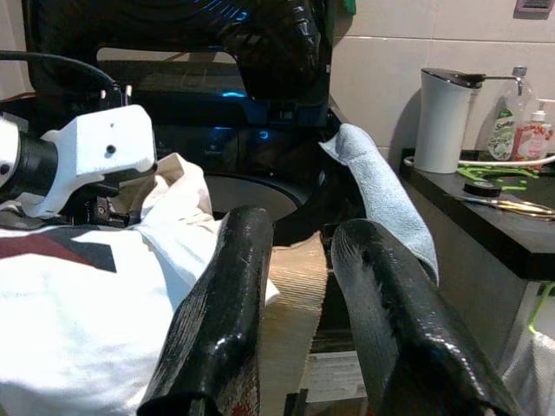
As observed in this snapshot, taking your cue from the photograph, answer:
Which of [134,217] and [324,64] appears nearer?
[134,217]

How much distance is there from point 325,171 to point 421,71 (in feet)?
1.829

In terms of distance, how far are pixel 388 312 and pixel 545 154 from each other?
1.050 metres

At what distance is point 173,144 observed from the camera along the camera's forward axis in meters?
0.656

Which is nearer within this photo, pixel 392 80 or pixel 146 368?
pixel 146 368

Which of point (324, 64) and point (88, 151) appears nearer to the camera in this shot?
point (88, 151)

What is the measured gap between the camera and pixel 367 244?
81 mm

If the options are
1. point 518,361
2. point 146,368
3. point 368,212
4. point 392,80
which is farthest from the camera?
point 392,80

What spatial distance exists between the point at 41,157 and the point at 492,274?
609 mm

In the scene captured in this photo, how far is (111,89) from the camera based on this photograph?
25.9 cm

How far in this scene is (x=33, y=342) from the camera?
19.2 cm

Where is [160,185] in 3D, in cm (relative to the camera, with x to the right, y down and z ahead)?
(-10.1, -1.5, 30.5)

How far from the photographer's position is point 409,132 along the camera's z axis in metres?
0.955

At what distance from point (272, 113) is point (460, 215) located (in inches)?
15.46

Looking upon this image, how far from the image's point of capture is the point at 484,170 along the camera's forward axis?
85.6 centimetres

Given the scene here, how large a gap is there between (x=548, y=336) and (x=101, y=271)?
597mm

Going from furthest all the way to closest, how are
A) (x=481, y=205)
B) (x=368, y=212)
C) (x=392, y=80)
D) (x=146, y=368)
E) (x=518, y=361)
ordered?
1. (x=392, y=80)
2. (x=481, y=205)
3. (x=518, y=361)
4. (x=368, y=212)
5. (x=146, y=368)

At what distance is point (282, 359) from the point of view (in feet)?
0.873

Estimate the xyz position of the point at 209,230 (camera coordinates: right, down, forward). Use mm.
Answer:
(-50, 21, 259)

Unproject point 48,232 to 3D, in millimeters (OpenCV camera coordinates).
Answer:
(-153, 20, 232)

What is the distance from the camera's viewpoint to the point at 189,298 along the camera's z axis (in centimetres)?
6.8

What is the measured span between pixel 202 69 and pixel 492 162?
0.738 m

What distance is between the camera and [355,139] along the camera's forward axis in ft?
1.326
